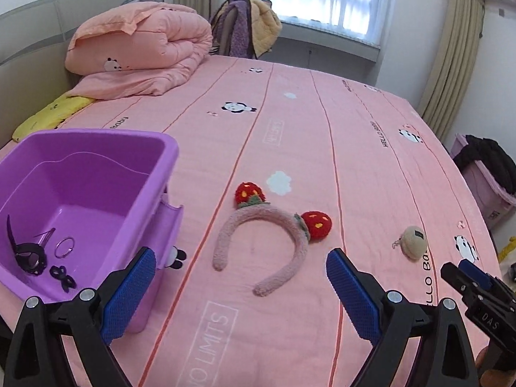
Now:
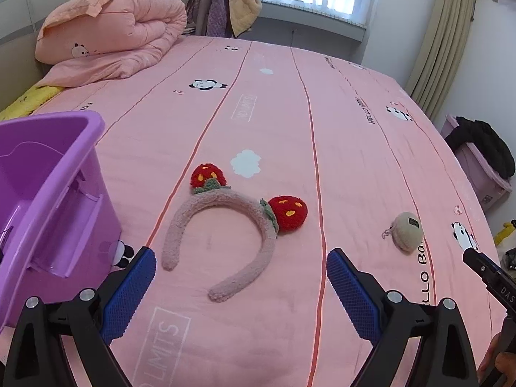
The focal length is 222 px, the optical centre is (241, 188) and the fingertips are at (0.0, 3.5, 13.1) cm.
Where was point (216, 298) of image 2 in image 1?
[261, 292]
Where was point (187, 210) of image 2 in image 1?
[234, 221]
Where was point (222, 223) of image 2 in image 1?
[262, 233]
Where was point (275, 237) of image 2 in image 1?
[307, 245]
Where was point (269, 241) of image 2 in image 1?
[302, 248]
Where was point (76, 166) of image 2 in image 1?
[164, 181]
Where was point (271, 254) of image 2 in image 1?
[304, 258]
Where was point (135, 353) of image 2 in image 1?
[188, 341]
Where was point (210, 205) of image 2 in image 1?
[252, 217]
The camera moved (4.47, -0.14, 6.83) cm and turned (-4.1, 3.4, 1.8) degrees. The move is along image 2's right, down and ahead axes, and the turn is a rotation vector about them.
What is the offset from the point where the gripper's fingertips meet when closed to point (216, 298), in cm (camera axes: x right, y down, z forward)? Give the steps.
In image 1: (261, 292)
Lens distortion: too large to triangulate
Estimated depth ≈ 24.5 cm
Right of the camera ≈ -3.0 cm
Down from the camera ≈ 13.4 cm
From the fingertips = (right, down, depth) - fingertips = (-3.0, 13.4, 24.5) - (0.0, 3.5, 13.1) = (-3.0, 9.9, 11.4) cm
If I closed now, would that point be between the fingertips? no
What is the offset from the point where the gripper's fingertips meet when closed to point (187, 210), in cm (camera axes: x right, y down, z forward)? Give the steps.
In image 1: (234, 221)
Lens distortion: small
Without the rotation = (234, 221) rotated by (4.1, -3.4, -1.8) degrees = (222, 205)
Shift in x = 222 - 187 = 35 px
Pixels from centre = 222 - 241 = -19 px
Depth = (focal length × move right - pixels from centre × move ahead) / shift = (222 × 4.47 - (-19) × 6.83) / 35 = (992.34 - (-129.77)) / 35 = 1122.11 / 35 = 32.1 cm
Right of the camera ≈ -8.0 cm
Down from the camera ≈ 3.3 cm
From the fingertips = (right, down, depth) - fingertips = (-8.0, 3.3, 32.1) - (0.0, 3.5, 13.1) = (-8.0, -0.2, 19.0) cm
If I closed now, would that point be between the fingertips? no
